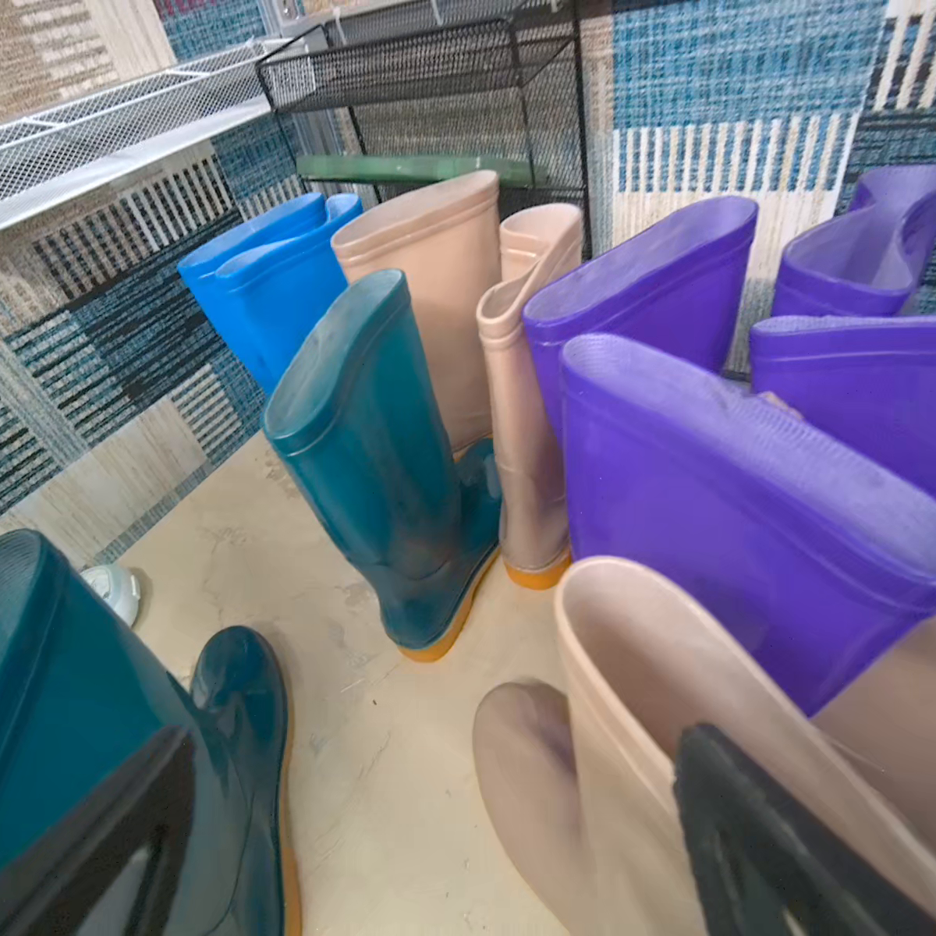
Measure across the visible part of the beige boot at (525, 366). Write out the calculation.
Actual size: about 29.0 cm
Endpoints: (516, 582), (532, 208)
Size in the image = sqrt((532 - 516)^2 + (582 - 208)^2) = 374 px
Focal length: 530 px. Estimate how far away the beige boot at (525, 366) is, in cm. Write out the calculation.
Distance = focal length * actual size / size in the image = 530 * 29.0 / 374 = 41.1 cm
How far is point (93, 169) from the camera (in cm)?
52.3
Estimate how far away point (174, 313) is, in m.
0.681
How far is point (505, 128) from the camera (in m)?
0.619
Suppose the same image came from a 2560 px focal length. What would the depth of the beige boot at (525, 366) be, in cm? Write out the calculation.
Distance = focal length * actual size / size in the image = 2560 * 29.0 / 374 = 198.5 cm
